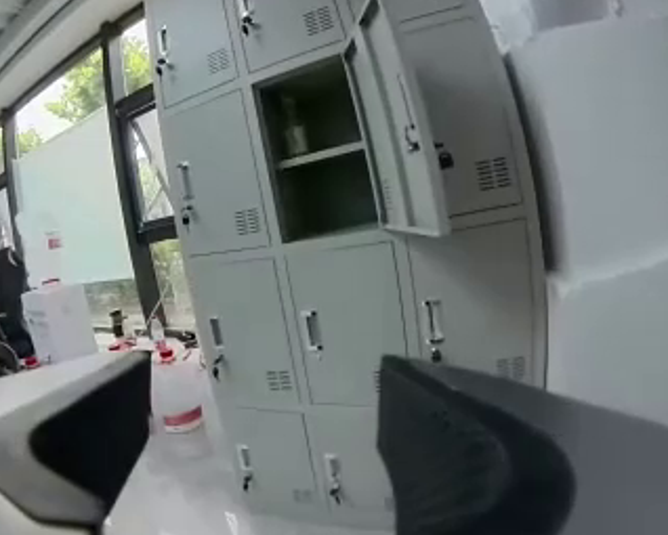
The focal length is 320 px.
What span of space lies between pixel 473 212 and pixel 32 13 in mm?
2797

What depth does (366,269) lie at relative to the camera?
74.7 centimetres

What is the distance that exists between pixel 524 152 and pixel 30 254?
7.251 ft

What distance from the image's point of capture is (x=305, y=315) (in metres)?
0.805

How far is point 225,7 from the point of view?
0.641m

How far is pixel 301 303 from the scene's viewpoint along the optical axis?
2.624ft

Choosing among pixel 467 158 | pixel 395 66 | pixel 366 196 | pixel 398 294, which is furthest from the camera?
pixel 366 196

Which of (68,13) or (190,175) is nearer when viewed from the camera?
(190,175)

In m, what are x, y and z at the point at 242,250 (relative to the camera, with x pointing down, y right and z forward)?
(-0.040, -0.234, 0.800)

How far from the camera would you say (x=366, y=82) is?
1.966ft

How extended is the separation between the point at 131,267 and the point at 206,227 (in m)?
1.363

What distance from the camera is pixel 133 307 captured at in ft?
6.175

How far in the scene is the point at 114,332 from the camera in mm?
1631

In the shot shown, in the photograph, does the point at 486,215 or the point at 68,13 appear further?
the point at 68,13

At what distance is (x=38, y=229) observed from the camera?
51.37 inches

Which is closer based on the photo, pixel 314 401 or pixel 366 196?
pixel 314 401

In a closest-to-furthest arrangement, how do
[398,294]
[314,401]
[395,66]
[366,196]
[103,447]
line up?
[103,447]
[395,66]
[398,294]
[314,401]
[366,196]

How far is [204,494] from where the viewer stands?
112.8 cm

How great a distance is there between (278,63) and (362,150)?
11.80 inches

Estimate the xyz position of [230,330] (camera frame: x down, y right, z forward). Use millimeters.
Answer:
(184, -283, 865)

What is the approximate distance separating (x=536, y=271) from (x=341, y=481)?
0.769 meters

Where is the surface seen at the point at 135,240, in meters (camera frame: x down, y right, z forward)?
(-0.132, -1.206, 1.696)

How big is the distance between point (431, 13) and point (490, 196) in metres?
0.420
